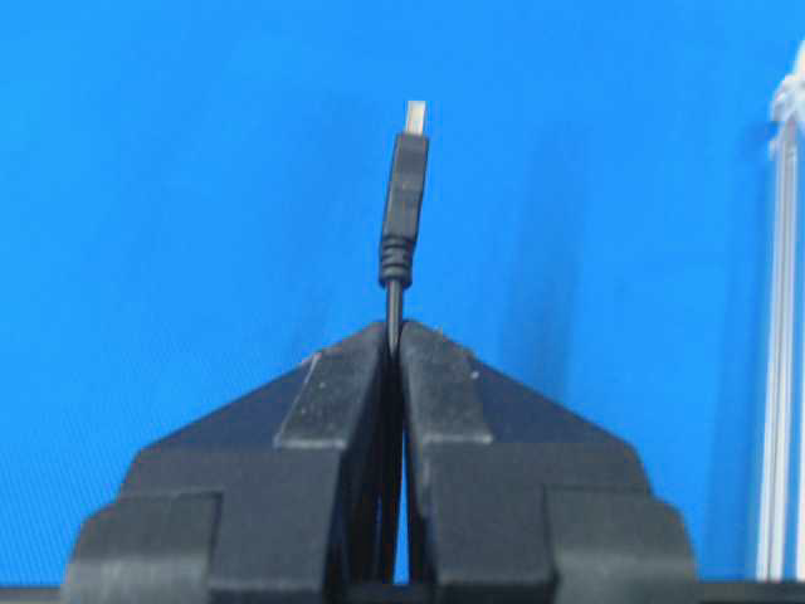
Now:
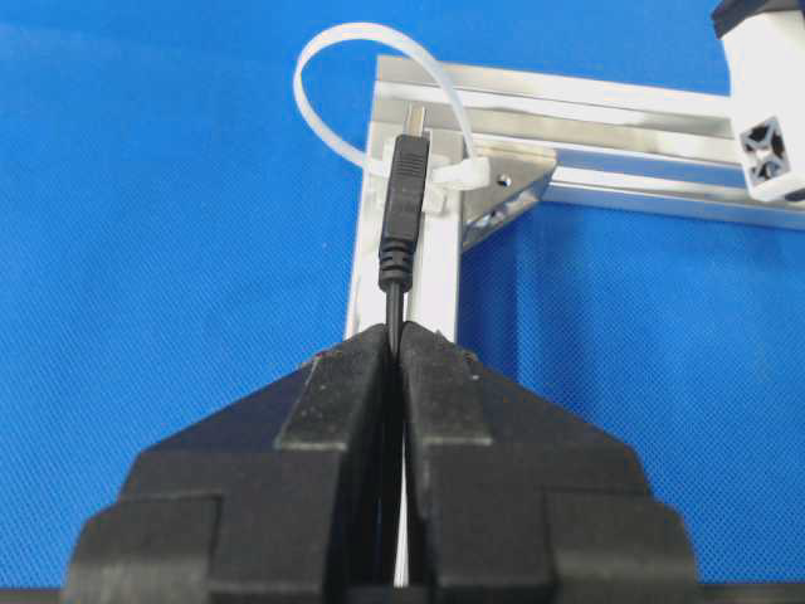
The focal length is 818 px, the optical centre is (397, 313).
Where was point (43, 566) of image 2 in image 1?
hidden
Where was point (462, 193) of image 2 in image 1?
out of view
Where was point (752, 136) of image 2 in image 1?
out of view
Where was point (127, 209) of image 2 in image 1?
[531, 165]
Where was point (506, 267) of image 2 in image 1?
out of view
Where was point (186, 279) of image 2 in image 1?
[594, 241]
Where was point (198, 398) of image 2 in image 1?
[614, 360]
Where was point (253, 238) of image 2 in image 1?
[658, 208]
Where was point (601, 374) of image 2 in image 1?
out of view
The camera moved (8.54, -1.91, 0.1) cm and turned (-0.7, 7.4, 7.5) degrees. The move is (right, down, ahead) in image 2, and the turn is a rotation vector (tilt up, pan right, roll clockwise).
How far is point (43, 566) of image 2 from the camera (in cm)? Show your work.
Same point in image 1: hidden, so can't triangulate
Estimated depth ~ 20.0 cm
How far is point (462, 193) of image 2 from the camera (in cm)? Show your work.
Same point in image 1: out of view, so can't triangulate
Estimated depth ~ 23.0 cm
